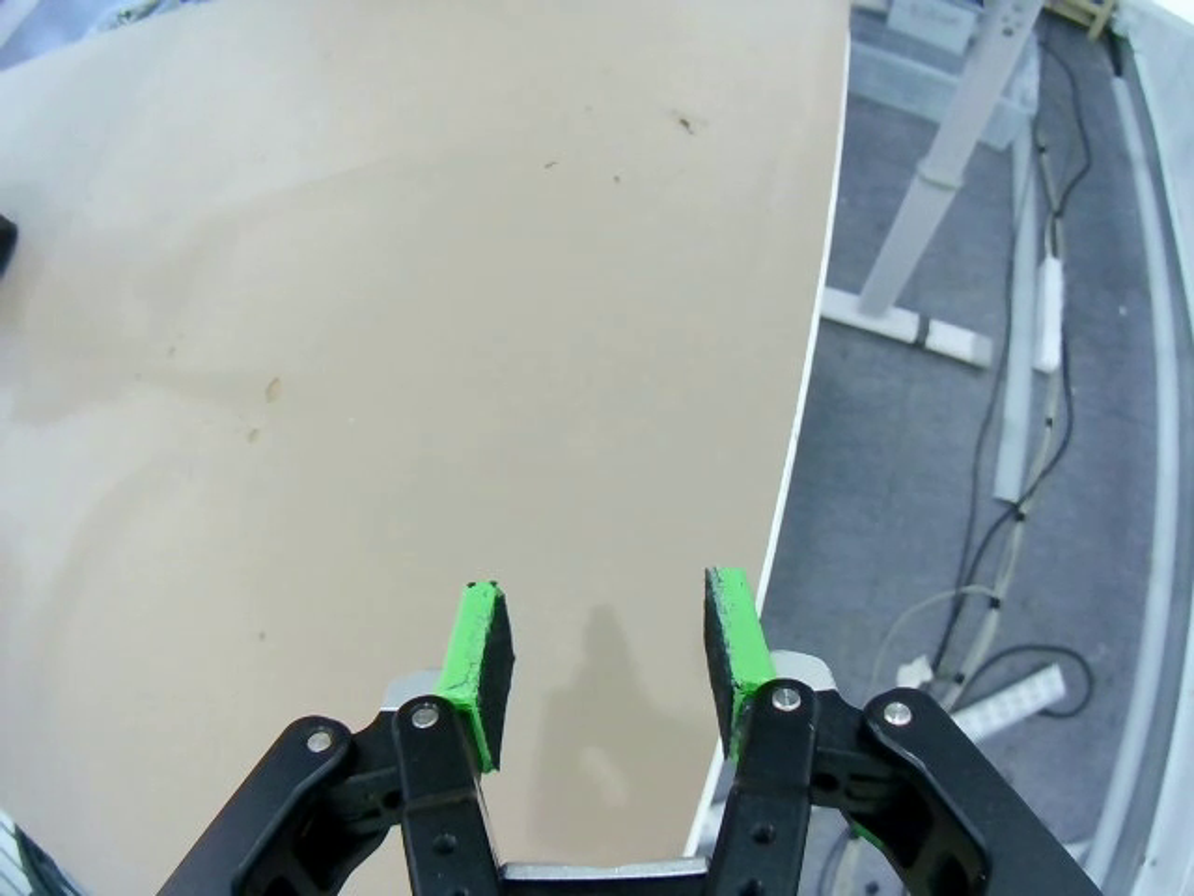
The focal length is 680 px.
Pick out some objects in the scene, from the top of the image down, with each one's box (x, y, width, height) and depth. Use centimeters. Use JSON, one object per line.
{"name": "white metal table leg", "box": [858, 0, 183, 317], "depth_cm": 49.0}
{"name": "white cable", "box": [1034, 133, 29, 125], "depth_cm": 118.2}
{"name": "white power strip", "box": [1034, 256, 29, 117], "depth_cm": 110.4}
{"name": "white cable", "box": [940, 371, 122, 340], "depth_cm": 100.1}
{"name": "white power strip", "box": [953, 663, 114, 80], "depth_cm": 95.4}
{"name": "black object", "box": [160, 679, 939, 217], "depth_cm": 9.0}

